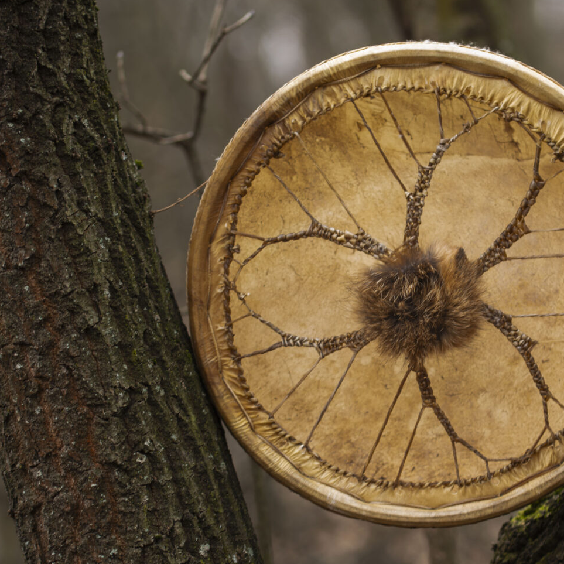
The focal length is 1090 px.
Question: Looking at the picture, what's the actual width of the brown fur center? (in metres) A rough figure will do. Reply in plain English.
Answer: 0.10 m wide.

